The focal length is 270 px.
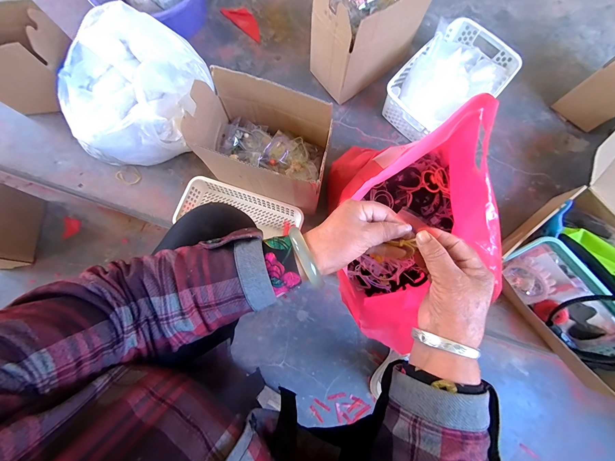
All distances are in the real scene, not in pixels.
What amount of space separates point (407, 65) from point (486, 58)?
23.0 centimetres

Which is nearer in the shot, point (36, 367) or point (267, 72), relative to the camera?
point (36, 367)

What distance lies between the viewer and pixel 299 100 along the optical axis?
0.465 metres

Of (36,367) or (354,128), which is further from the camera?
(354,128)

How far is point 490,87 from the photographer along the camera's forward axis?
2.103 ft

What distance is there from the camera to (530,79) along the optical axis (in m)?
0.741

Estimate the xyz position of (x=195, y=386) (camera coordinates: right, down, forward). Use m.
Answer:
(-0.110, 0.153, 0.266)

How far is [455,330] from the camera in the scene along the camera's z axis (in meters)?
0.246

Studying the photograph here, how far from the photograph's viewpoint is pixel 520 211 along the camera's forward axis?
0.661 metres

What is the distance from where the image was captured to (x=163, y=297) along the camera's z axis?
27.4 centimetres

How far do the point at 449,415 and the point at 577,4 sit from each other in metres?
1.190

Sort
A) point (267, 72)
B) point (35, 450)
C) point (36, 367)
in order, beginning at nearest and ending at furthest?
point (35, 450), point (36, 367), point (267, 72)

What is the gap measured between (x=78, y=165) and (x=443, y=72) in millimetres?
878

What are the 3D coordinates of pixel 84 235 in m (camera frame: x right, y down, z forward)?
(-0.727, 0.017, 0.883)

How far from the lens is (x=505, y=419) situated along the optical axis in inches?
29.79

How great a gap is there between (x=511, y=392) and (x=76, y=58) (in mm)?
1327

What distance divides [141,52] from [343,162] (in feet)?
1.576

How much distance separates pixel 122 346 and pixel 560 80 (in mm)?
1122

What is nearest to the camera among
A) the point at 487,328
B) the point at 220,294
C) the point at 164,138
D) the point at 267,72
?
the point at 220,294

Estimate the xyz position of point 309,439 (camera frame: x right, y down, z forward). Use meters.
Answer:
(0.003, 0.289, 0.374)

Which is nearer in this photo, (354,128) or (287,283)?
(287,283)

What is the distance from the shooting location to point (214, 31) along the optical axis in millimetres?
750

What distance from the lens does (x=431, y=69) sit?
57.1 centimetres
